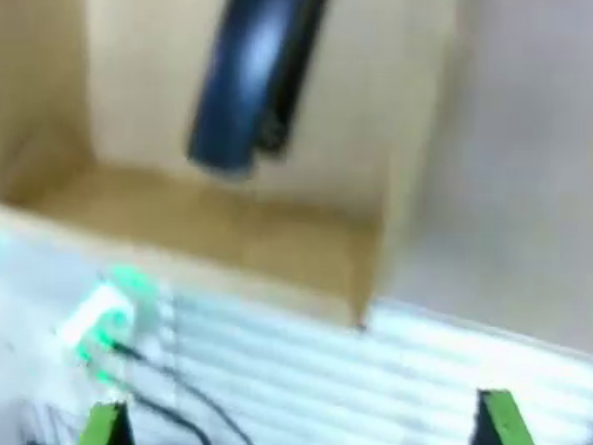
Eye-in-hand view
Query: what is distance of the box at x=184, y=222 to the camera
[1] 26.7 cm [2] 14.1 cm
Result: 1
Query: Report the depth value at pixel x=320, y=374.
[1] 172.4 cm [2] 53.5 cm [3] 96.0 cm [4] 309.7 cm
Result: 2
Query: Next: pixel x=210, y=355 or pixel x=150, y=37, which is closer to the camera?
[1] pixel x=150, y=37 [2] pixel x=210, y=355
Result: 1
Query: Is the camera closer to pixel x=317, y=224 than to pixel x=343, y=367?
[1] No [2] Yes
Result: 2
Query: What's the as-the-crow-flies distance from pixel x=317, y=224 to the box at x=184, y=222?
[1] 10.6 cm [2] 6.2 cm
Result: 2
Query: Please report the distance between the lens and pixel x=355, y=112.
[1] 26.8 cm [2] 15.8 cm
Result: 1
